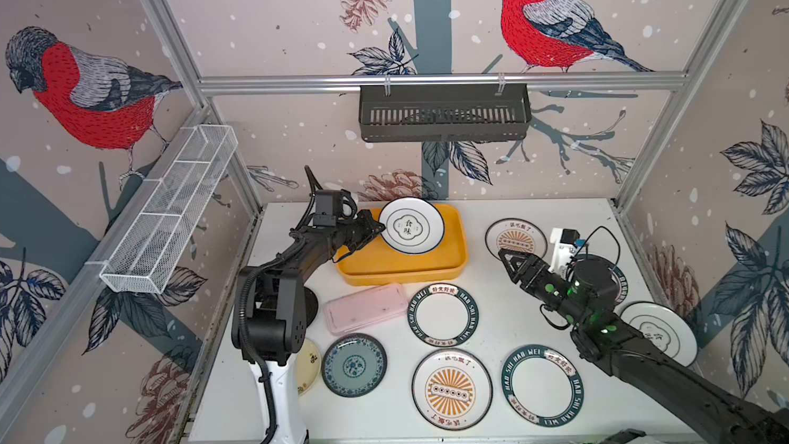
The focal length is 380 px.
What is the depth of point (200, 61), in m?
0.911
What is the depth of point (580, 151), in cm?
113.2
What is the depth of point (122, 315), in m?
0.730
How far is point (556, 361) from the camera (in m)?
0.890
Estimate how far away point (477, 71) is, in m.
0.956
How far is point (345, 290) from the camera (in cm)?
101.6
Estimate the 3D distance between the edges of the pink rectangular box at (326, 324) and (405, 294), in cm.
20.7
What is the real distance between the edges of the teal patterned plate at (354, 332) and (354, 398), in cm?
14.8
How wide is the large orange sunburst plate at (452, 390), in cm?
17.8
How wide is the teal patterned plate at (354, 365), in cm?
15.3
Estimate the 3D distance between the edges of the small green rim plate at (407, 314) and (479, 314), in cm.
18.1
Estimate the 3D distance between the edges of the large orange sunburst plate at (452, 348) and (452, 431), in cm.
17.3
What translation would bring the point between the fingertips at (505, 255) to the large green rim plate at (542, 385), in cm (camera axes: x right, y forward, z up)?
9.7, 6.0, -29.3
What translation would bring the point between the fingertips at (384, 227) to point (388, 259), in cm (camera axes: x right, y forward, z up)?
1.4, -3.7, -8.1
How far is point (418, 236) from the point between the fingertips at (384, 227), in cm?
9.3
